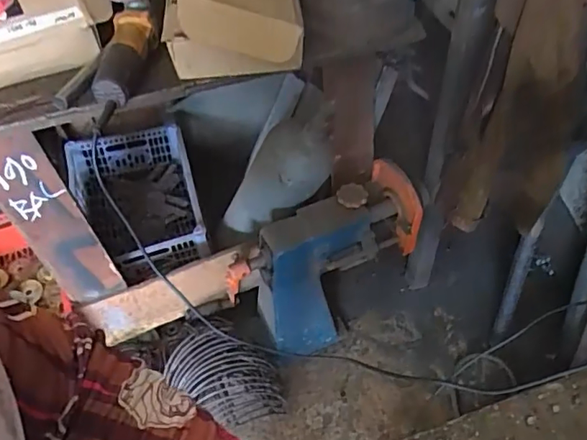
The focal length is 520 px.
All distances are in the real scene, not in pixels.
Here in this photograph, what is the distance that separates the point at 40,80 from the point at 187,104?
73.4 centimetres

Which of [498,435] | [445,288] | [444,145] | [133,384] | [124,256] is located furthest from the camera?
[445,288]

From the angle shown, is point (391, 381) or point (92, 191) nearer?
point (391, 381)

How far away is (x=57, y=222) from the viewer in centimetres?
103.8

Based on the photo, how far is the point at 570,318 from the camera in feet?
3.784

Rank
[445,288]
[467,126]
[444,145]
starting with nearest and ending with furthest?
1. [467,126]
2. [444,145]
3. [445,288]

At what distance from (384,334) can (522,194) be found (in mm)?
574

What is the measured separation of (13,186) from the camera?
95.2 centimetres

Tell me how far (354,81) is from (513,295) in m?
0.670

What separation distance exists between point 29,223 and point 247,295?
558 mm

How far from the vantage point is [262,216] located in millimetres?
1225

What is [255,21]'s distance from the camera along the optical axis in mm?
802

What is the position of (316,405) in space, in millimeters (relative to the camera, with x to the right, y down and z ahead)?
(58, 475, 1304)

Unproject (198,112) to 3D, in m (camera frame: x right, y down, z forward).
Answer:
(-0.287, -0.326, 1.649)

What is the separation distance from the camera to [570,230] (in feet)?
4.601

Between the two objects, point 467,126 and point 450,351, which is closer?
point 467,126

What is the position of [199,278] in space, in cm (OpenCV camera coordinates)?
(-23.2, 14.8, 130.7)

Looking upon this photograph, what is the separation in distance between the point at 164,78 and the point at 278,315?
63.1cm

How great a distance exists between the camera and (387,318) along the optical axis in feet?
4.739

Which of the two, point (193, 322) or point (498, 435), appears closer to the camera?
point (498, 435)

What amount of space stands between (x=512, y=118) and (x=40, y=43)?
753 millimetres

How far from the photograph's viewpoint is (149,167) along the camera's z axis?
5.158 ft

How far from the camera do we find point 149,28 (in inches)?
36.22
